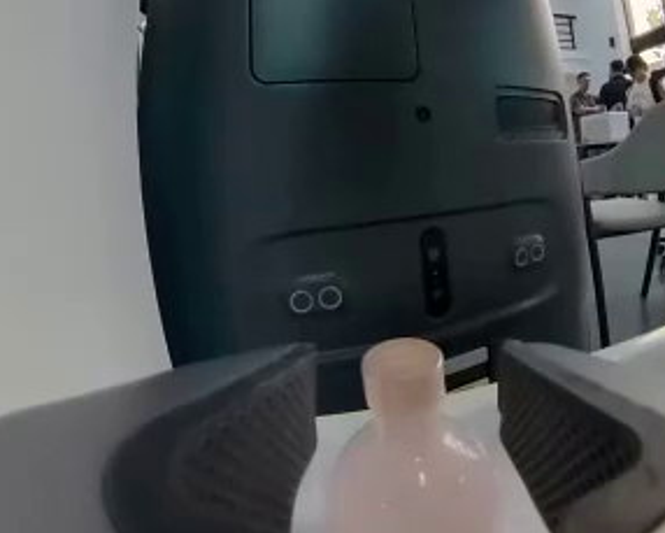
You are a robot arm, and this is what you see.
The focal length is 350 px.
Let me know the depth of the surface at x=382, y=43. Approx. 0.275 m.
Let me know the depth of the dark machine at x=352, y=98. Approx. 0.284 m.
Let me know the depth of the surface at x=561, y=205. Approx. 0.356 m.
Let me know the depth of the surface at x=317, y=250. Approx. 0.311 m.
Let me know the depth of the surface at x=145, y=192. Approx. 0.316 m.
